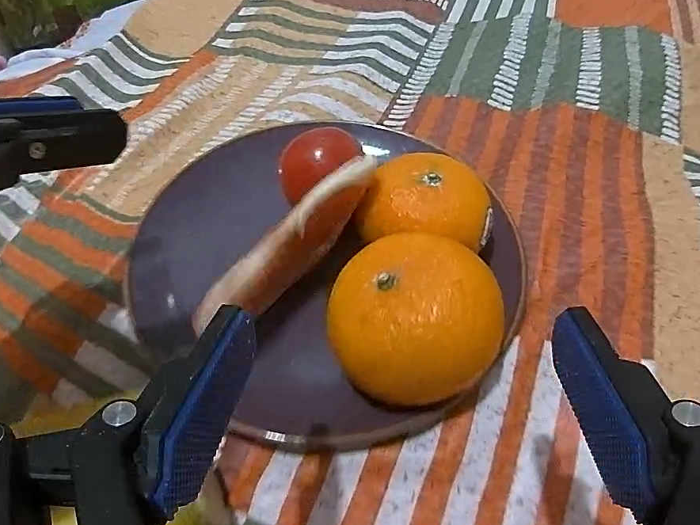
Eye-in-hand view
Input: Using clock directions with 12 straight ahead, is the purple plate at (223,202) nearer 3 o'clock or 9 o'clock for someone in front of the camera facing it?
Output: 3 o'clock
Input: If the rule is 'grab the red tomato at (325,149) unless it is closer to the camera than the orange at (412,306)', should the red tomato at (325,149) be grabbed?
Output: yes
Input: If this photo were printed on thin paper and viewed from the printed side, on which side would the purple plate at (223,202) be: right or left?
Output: left
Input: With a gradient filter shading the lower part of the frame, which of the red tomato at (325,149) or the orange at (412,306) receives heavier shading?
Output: the orange
